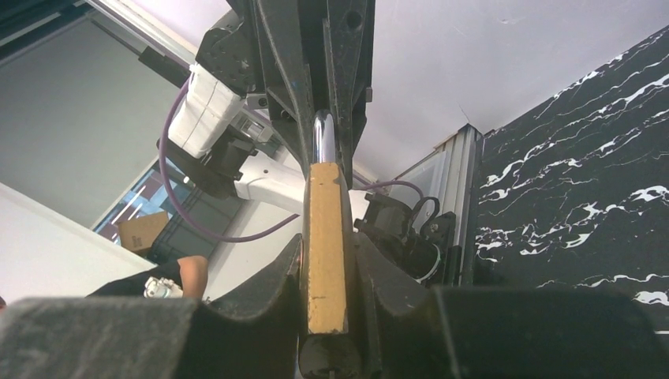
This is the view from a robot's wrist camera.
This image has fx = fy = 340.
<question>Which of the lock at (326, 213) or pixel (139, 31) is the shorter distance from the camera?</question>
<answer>the lock at (326, 213)</answer>
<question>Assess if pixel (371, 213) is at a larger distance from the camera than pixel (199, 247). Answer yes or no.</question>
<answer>no</answer>
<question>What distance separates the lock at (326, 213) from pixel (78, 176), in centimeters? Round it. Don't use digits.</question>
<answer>two hundred seventy-eight centimetres</answer>
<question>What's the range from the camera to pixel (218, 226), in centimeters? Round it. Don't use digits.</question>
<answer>two hundred thirty-seven centimetres</answer>
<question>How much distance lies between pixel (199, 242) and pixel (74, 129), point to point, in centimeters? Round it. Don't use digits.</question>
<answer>one hundred twenty-one centimetres</answer>
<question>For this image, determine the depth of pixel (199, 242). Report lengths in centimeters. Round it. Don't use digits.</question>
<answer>two hundred twenty-eight centimetres</answer>
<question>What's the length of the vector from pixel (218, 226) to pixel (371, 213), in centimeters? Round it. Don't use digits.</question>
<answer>two hundred eight centimetres</answer>
